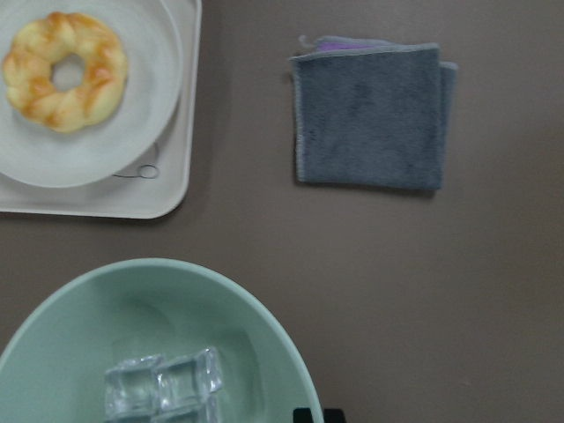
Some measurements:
- depth order the grey cloth at 373,100 vs the bowl at 144,306 - farther: grey cloth
- d(the bowl at 144,306, the grey cloth at 373,100) (mm): 251
- the grey cloth at 373,100 est. width (mm): 130
